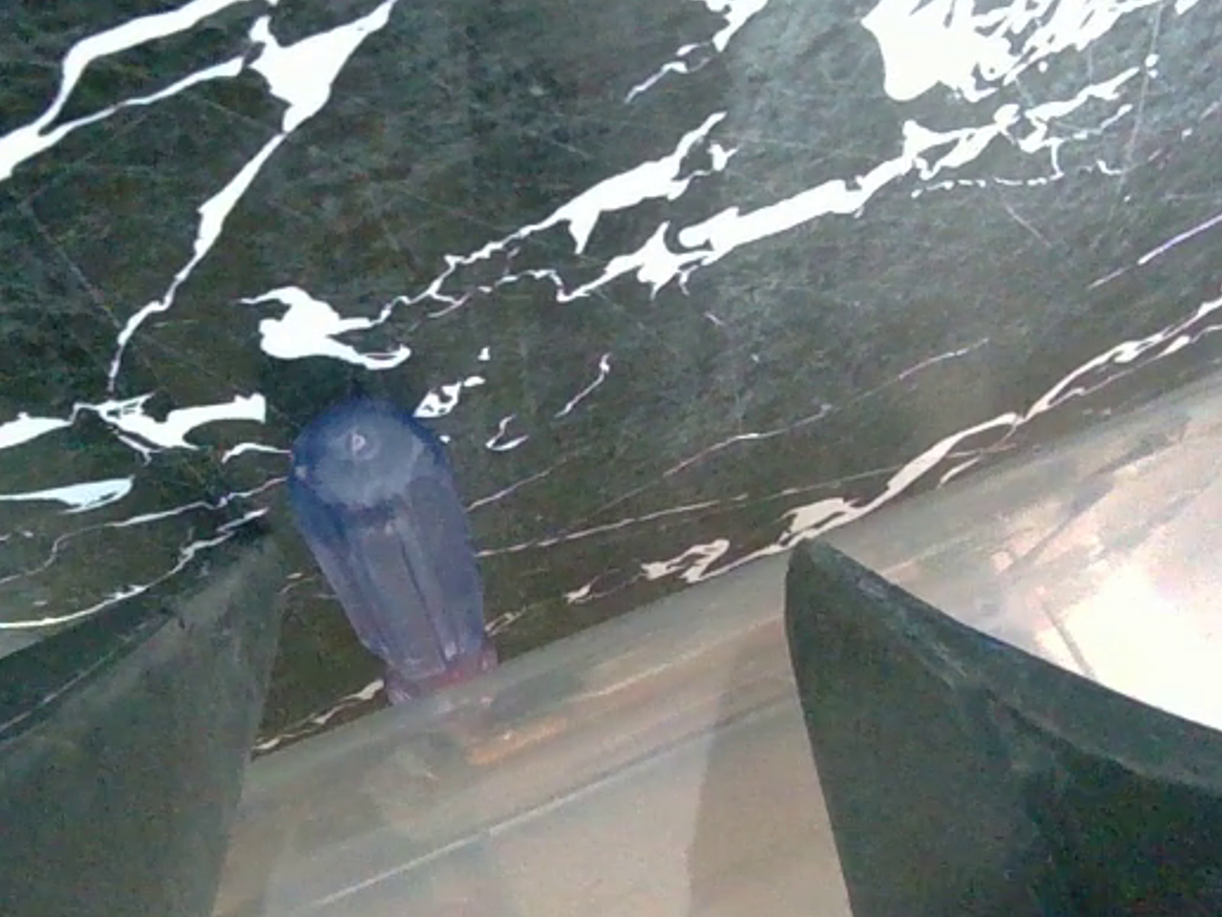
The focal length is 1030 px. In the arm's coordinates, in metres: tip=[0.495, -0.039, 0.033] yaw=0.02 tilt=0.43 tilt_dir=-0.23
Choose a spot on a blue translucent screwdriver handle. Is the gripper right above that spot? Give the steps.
Blue translucent screwdriver handle: pixel (384, 531)
Going straight down, the gripper lands at: (483, 472)
Offset right in the picture: about -0.019 m
Offset up in the picture: about 0.018 m, ignoring height (the point only appears below the landing spot because of the viewpoint)
Picture right, in the arm's axes = (cos(yaw), sin(yaw)) = (cos(0.02), sin(0.02)) = (1.000, 0.020)
Picture up, in the arm's axes = (-sin(yaw), cos(yaw)) = (-0.020, 1.000)
Move = offset right * picture right + offset up * picture up = -0.019 * (1.000, 0.020) + 0.018 * (-0.020, 1.000) = (-0.019, 0.018) m
Goal = tip + move = (0.495, -0.039) + (-0.019, 0.018) = (0.476, -0.021) m
Distance to move = sqrt((-0.019)^2 + 0.018^2) = 0.026 m
Lined up (within 0.02 m)? 0.026 >= 0.02, so no
